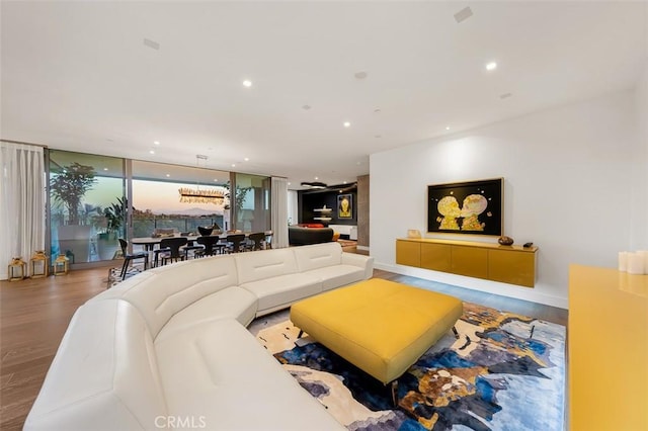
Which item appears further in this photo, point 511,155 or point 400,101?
point 511,155

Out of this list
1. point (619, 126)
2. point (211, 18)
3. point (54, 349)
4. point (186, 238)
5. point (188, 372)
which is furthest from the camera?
point (186, 238)

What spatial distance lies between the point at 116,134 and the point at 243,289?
162 inches

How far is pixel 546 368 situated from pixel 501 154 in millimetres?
3195

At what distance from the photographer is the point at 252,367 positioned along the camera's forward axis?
4.45 feet

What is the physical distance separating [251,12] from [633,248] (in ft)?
16.0

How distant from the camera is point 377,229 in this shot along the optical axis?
5.70 m

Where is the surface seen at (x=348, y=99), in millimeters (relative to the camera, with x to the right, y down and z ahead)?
(337, -1575, 3092)

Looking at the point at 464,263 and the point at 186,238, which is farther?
the point at 186,238

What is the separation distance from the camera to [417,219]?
4.98 meters

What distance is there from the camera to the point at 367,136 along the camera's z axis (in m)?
4.53

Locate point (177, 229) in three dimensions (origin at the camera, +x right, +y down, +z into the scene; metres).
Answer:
(-4.69, 0.44, 7.29)

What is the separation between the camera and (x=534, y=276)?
3178 mm

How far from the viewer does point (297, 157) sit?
6227 mm

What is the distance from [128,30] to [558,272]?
5.84 metres

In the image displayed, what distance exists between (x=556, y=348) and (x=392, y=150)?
434 cm

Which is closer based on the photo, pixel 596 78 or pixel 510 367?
pixel 510 367

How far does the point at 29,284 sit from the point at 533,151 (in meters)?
9.15

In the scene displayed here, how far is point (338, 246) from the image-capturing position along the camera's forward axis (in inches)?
173

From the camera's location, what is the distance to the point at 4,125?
3.88m

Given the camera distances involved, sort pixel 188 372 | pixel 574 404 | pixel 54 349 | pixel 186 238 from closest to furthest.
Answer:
1. pixel 574 404
2. pixel 188 372
3. pixel 54 349
4. pixel 186 238

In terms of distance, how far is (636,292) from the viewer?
153 centimetres

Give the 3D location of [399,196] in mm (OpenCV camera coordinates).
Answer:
(1752, -435, 5285)
